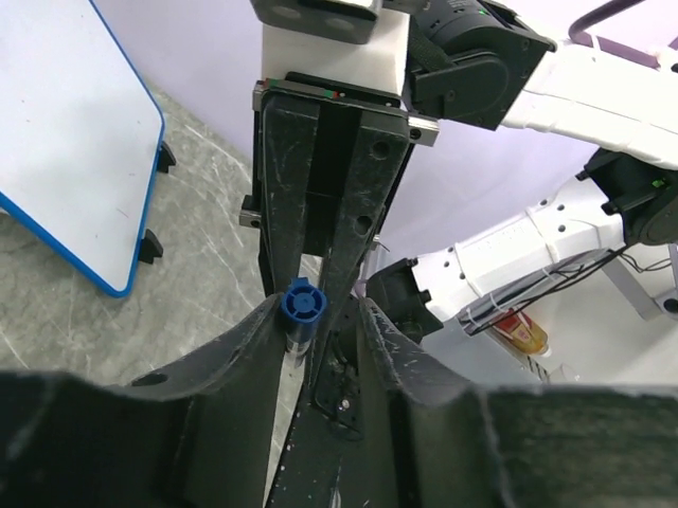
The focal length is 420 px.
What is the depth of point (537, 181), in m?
0.674
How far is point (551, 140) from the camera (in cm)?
63.5
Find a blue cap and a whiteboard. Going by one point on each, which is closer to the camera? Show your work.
Blue cap: at (304, 302), depth ≈ 11.9 cm
Whiteboard: at (81, 121), depth ≈ 36.7 cm
Comparison: 11.9 < 36.7
Closer: blue cap
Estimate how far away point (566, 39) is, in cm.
26.0
